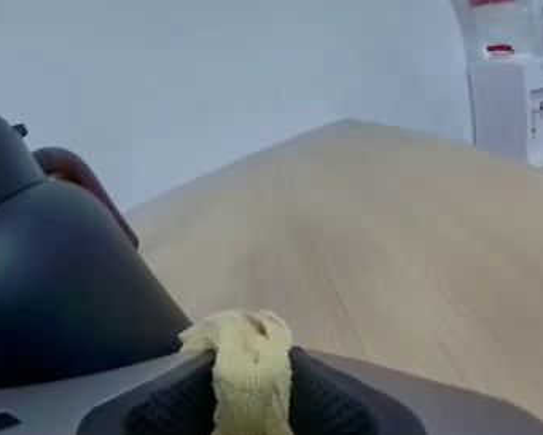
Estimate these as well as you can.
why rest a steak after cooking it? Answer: Resting lets the juices settle so less runs out when you cut it.
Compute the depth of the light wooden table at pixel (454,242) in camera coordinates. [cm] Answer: 20.3
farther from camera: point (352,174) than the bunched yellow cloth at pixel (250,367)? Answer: Yep.
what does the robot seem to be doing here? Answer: It seems to be handling a cloth, maybe to wipe the table.
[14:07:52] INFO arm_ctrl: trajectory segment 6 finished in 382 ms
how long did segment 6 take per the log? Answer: 382 ms
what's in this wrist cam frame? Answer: A gripper holds a bunched pale yellow cloth over a light wood-grain surface, with a dark kettle-like object on the left and a white appliance-like object at the upper right.
